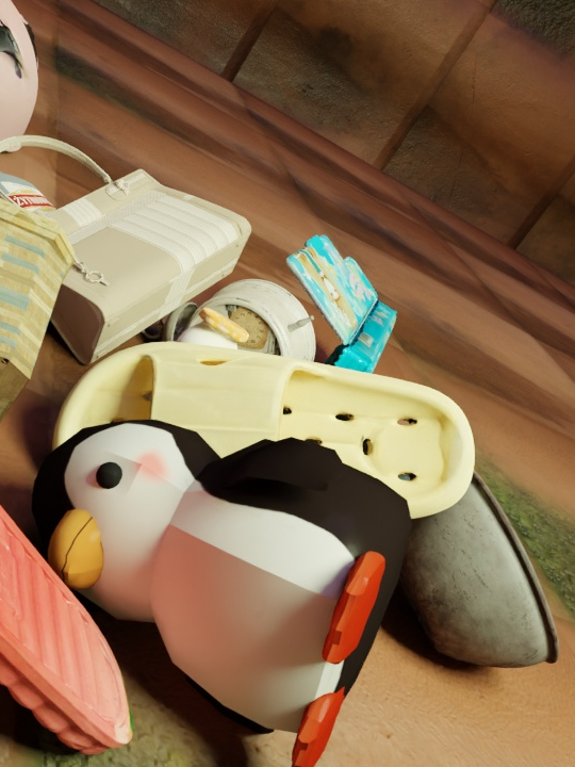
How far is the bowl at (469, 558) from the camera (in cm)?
65.1
